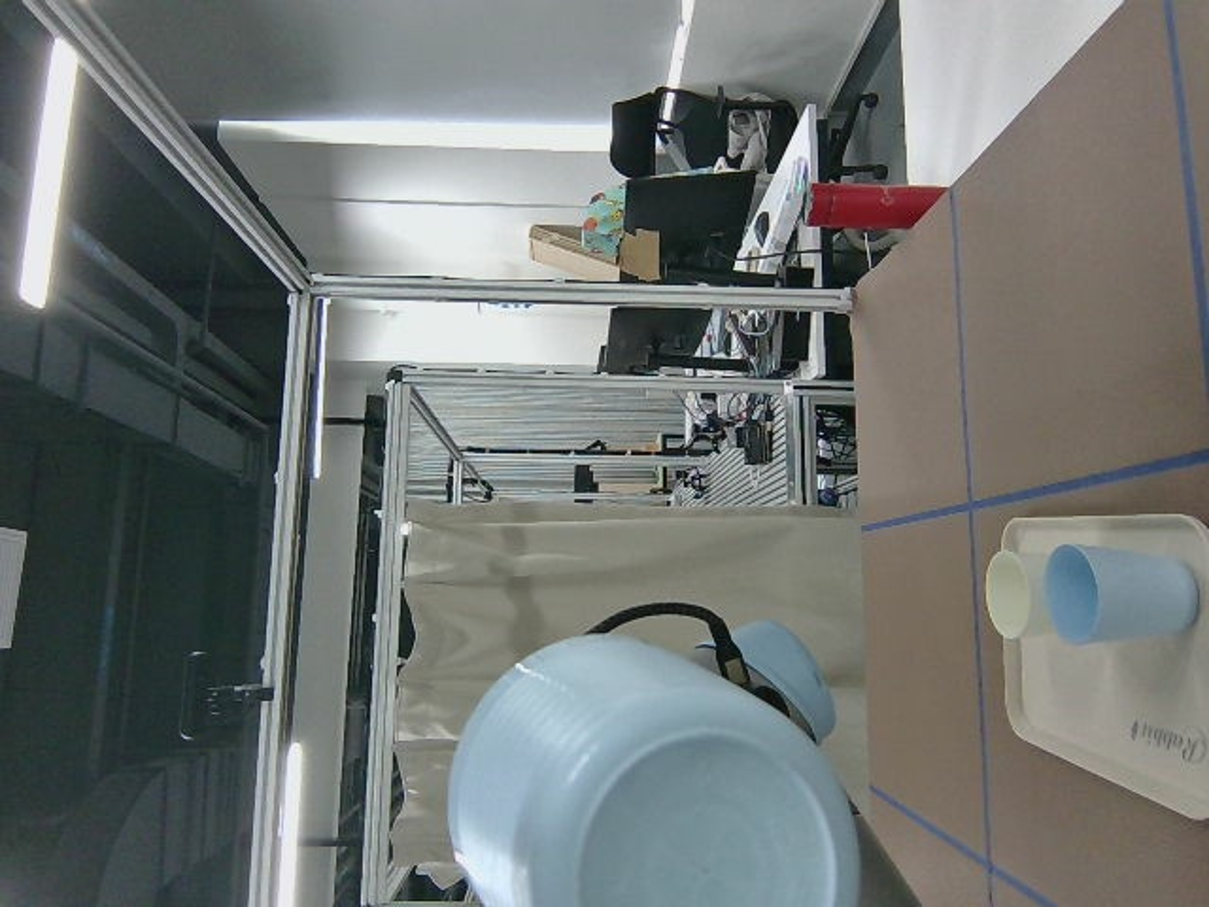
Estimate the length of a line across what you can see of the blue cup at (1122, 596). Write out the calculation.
Real span ≈ 6.5 cm
Edges: (1122, 550), (1122, 639)
Span in pixels = 639 - 550 = 89 px
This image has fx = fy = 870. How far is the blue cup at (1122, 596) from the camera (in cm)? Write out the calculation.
Distance from the camera = focal length * real span / span in pixels = 870 * 6.5 / 89 = 63.5 cm
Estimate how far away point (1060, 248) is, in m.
0.838
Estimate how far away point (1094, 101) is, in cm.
78.5
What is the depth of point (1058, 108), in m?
0.846
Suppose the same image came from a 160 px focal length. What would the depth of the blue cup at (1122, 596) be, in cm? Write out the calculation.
Distance from the camera = focal length * real span / span in pixels = 160 * 6.5 / 89 = 11.7 cm
